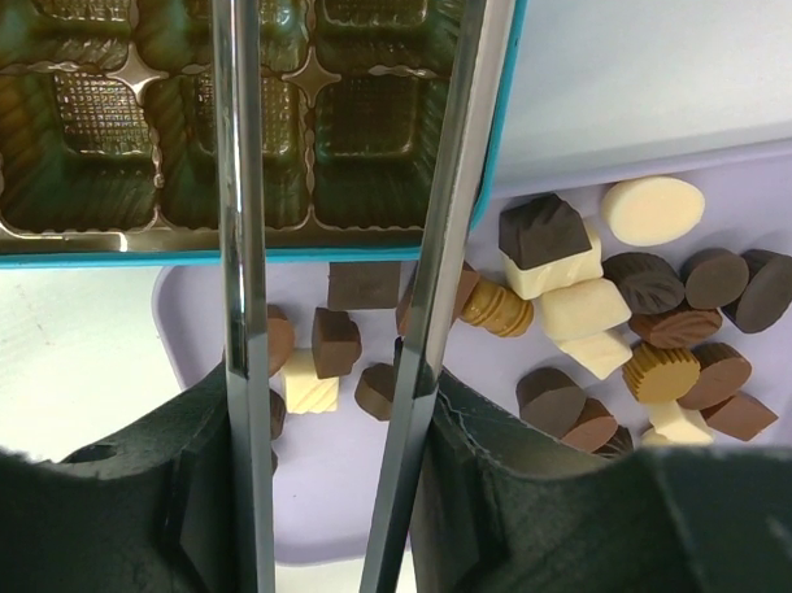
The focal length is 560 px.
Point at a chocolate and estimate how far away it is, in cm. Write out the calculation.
Pixel: (757, 310)
Endpoints: (748, 332), (776, 253)
Size in the image = sqrt((776 - 748)^2 + (332 - 253)^2) = 84 px
Actual size: about 3.6 cm
Distance = focal length * actual size / size in the image = 560 * 3.6 / 84 = 24.0 cm
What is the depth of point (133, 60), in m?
0.136
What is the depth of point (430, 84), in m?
0.180
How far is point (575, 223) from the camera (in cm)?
19.8
